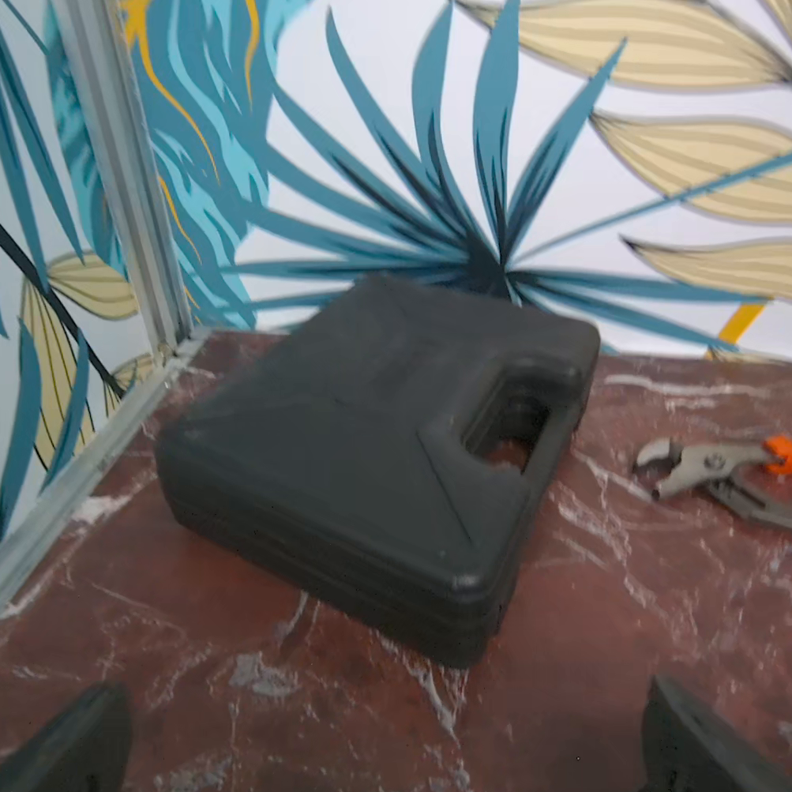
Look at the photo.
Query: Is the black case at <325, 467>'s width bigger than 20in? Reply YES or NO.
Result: NO
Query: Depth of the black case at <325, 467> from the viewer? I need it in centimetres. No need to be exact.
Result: 25cm
